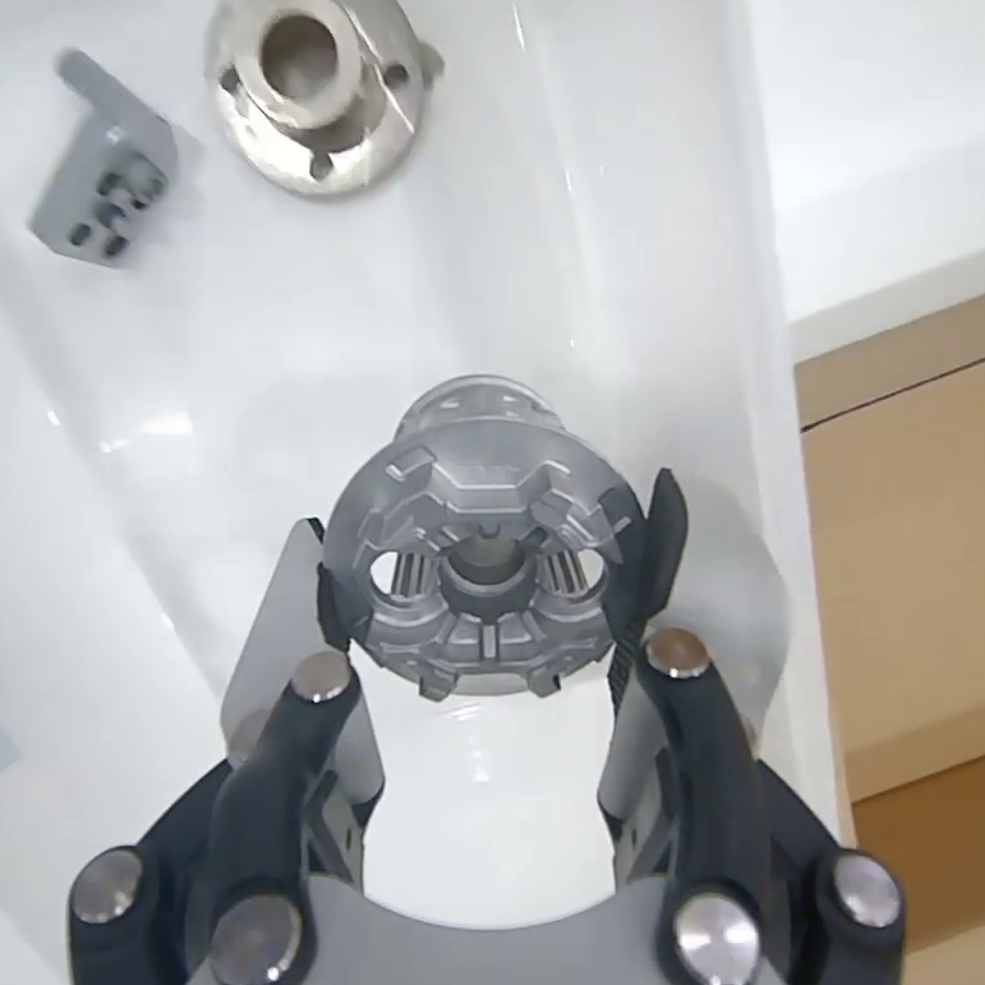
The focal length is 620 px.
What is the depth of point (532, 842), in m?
0.280
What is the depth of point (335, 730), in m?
0.080
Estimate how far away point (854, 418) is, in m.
0.208
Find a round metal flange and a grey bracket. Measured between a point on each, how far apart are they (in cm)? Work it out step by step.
Round metal flange: at (314, 64), depth ≈ 15.8 cm
Grey bracket: at (116, 167), depth ≈ 16.2 cm
Gap in the image plane ≈ 6.1 cm
Depth gap = 16.2 - 15.8 = 0.4 cm
Distance = sqrt(gap in the image plane^2 + depth gap^2) = sqrt(6.1^2 + 0.4^2) = 6.1 cm
